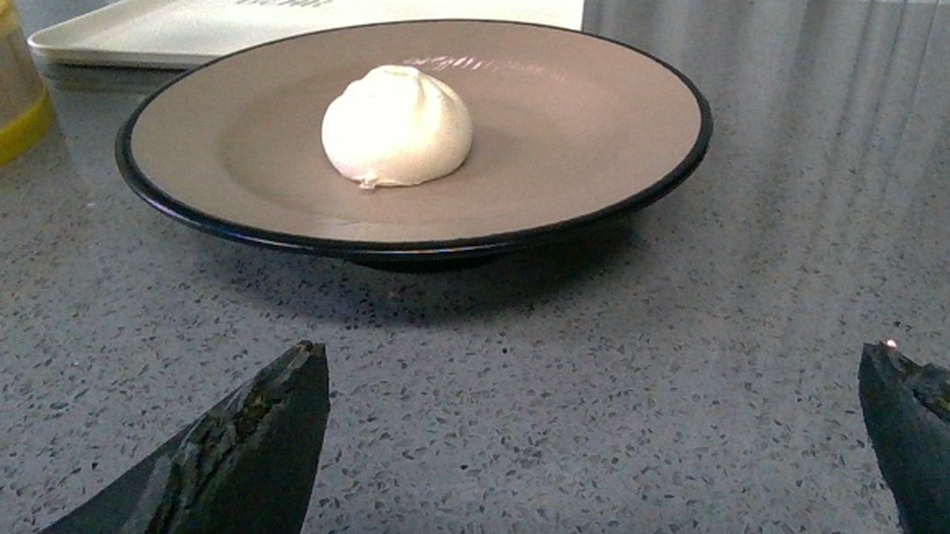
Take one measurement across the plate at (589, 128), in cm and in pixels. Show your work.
Real size ≈ 20.2 cm
Edge pixels: (120, 169), (711, 116)
Apparent size = √((711 - 120)² + (169 - 116)²) = 593 px
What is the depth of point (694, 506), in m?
0.159
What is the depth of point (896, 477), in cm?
9.0
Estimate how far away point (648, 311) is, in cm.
22.3
